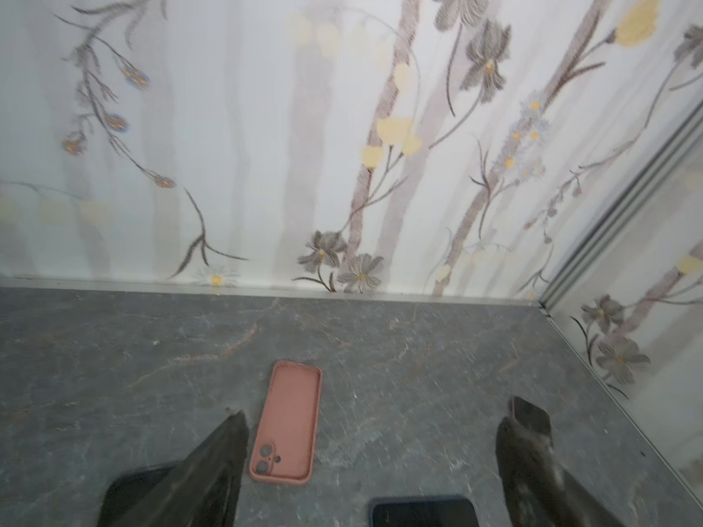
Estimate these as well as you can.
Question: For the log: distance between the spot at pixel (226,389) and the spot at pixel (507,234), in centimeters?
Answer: The direct distance between the spot at pixel (226,389) and the spot at pixel (507,234) works out to 64.6 cm.

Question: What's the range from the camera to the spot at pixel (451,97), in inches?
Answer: From the lens, the spot at pixel (451,97) is about 18.3 in away.

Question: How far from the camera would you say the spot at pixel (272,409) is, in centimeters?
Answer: Relative to the camera, the spot at pixel (272,409) sits at a depth of 41.8 cm.

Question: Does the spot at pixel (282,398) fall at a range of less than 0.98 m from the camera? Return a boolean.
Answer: true

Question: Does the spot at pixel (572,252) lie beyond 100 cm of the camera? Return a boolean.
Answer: false

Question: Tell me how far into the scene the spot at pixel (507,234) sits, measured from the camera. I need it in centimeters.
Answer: The spot at pixel (507,234) lies at roughly 68.1 cm from the camera.

